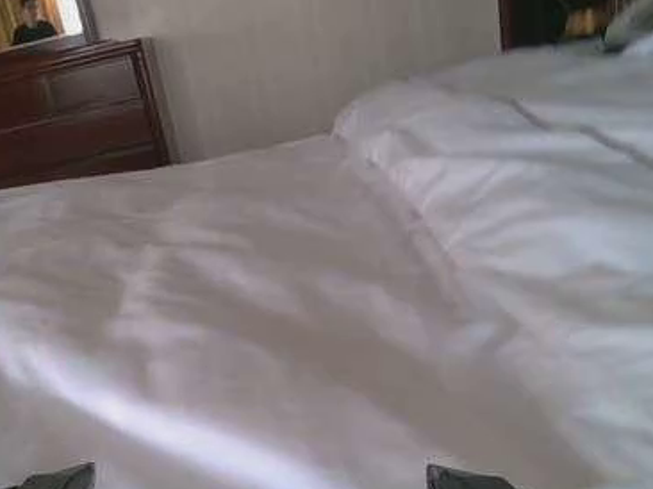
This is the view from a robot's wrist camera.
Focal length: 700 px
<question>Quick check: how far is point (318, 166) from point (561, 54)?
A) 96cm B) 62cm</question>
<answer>B) 62cm</answer>
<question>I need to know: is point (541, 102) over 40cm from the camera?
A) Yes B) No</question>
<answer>A) Yes</answer>
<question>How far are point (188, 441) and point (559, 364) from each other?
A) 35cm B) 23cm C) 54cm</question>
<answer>B) 23cm</answer>
